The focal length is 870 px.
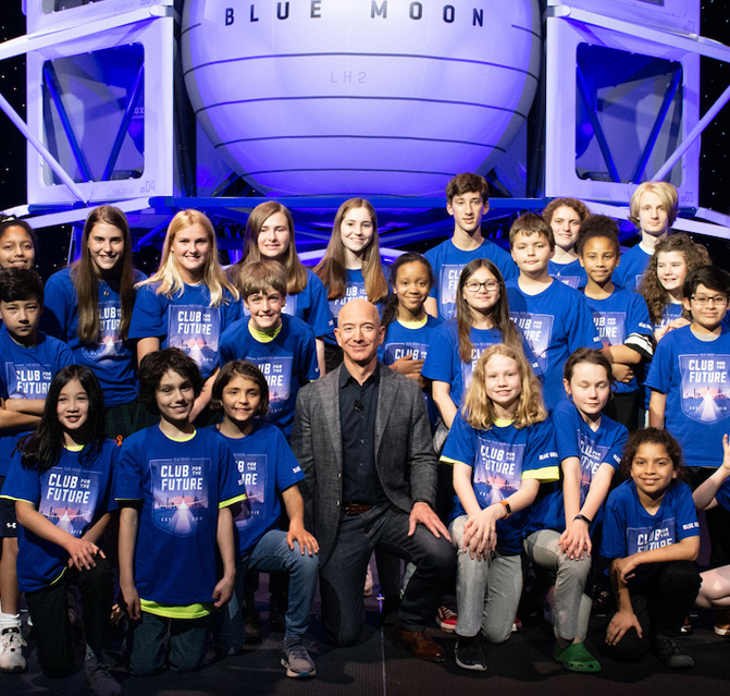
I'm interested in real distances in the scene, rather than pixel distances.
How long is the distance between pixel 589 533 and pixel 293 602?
1.02 metres

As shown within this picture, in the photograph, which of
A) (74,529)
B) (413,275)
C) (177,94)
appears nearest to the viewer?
(74,529)

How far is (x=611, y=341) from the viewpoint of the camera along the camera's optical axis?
363 cm

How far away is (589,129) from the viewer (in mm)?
6031

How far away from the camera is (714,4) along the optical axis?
23.3 ft

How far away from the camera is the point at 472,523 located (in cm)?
287

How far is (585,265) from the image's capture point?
3666mm

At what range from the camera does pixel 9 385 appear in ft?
10.3

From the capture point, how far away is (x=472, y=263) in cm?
327

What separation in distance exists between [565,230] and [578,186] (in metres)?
1.65

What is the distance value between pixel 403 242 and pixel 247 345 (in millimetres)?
3505

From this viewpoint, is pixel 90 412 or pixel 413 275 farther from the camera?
pixel 413 275

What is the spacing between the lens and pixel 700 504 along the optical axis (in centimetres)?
321

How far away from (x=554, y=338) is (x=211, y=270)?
136 cm

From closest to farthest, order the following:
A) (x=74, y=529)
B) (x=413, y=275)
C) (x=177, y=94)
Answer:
(x=74, y=529)
(x=413, y=275)
(x=177, y=94)

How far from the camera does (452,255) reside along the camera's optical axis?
12.4 feet

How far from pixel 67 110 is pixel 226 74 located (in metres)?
1.60

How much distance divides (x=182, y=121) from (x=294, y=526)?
377cm

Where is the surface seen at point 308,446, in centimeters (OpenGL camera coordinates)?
(-20, -35, -315)

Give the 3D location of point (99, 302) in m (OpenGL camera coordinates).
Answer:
(-1.03, 0.18, -3.38)

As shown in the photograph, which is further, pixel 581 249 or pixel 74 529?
pixel 581 249

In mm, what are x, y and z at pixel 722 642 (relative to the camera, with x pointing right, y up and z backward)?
(1255, -1030, -3053)

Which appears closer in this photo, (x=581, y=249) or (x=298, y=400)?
(x=298, y=400)
